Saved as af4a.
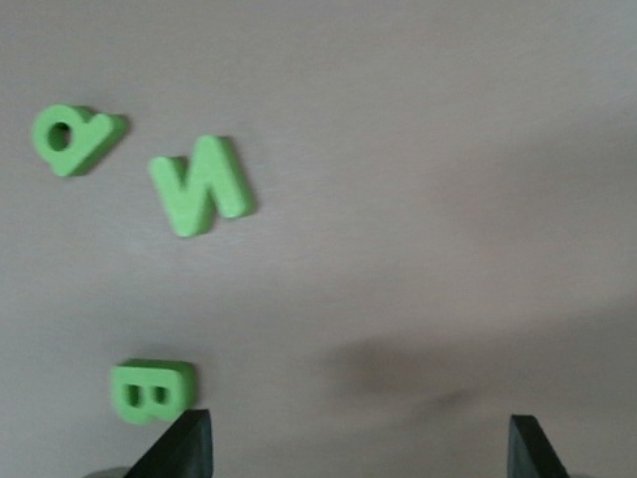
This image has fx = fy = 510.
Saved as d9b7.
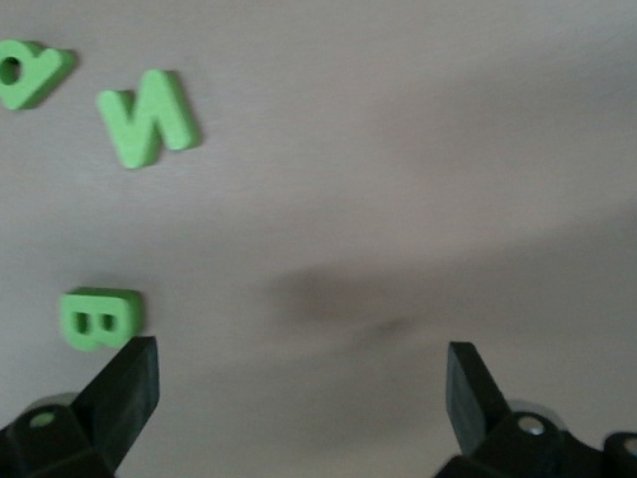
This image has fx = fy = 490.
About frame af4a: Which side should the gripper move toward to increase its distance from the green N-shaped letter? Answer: Right.
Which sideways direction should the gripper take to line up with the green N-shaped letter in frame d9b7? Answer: Left.
